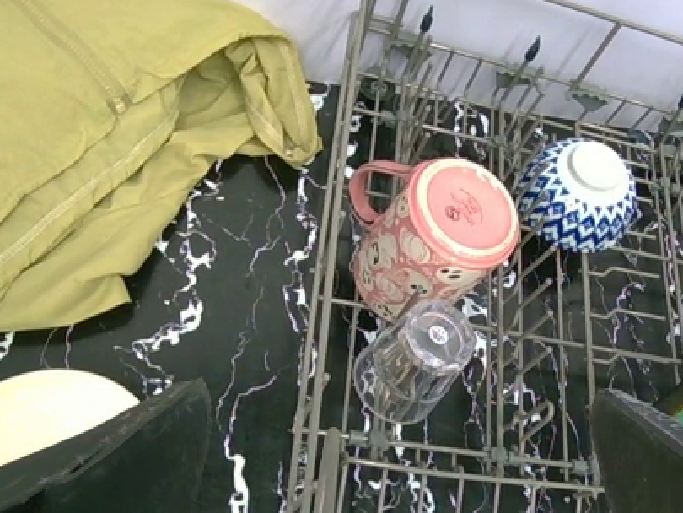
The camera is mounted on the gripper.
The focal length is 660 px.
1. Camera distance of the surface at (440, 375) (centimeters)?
39.8 cm
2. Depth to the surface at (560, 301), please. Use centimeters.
60.8 cm
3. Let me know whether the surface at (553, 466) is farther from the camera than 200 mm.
yes
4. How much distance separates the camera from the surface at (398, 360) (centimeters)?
40.8 cm
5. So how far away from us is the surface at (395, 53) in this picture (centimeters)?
63.5 cm
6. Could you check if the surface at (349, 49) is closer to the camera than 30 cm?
no
